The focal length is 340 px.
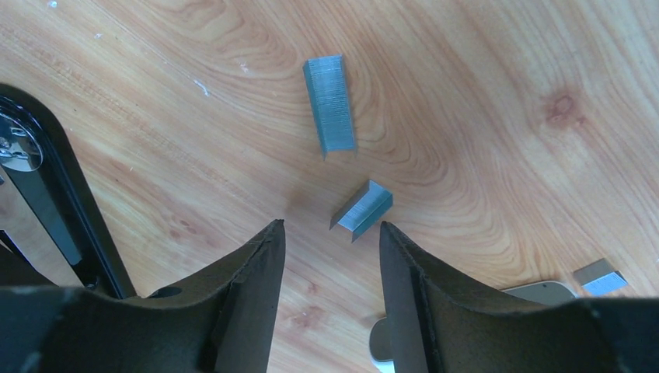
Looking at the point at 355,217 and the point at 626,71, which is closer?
the point at 626,71

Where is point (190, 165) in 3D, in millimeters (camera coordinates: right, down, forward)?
(-63, -11, 145)

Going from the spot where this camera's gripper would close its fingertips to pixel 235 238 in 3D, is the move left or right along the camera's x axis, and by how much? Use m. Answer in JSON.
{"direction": "left", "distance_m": 0.049}

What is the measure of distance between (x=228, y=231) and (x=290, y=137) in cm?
6.5

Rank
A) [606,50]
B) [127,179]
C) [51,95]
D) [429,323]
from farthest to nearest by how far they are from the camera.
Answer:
[127,179] > [51,95] > [606,50] > [429,323]

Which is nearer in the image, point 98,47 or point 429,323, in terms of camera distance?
point 429,323

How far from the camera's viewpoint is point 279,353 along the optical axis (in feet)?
0.775

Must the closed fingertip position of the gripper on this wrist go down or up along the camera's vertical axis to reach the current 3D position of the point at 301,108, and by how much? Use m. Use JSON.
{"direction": "up", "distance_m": 0.047}

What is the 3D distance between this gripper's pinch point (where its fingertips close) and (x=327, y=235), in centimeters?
1.2

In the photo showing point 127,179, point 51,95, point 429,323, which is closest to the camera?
point 429,323

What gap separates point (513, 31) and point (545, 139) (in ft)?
0.137

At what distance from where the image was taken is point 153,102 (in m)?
0.129

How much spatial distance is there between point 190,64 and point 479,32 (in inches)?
3.80

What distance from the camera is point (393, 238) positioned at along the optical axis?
11.9 cm

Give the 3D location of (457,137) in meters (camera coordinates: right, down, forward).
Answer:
(0.045, -0.019, 0.124)

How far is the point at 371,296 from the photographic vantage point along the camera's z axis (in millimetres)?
185

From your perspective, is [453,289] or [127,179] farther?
[127,179]

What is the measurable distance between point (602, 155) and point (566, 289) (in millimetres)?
73

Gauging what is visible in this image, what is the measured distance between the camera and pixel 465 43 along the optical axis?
10.4 centimetres

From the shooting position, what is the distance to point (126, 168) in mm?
150

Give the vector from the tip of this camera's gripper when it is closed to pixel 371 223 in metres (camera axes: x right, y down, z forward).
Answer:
(0.017, -0.002, 0.002)

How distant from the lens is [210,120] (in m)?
0.130

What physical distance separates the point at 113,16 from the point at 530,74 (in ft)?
0.456

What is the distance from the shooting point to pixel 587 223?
140 mm

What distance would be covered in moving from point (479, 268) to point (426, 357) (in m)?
0.102

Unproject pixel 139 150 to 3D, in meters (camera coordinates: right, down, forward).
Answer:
(-0.084, -0.017, 0.143)

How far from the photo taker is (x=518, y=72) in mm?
107
